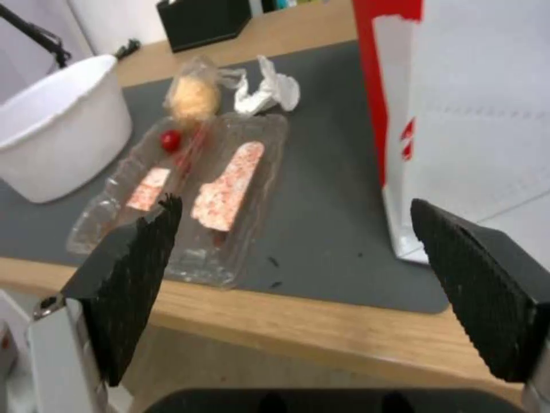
pixel of the tray = column 195, row 195
takeout bag position in the image = column 475, row 115
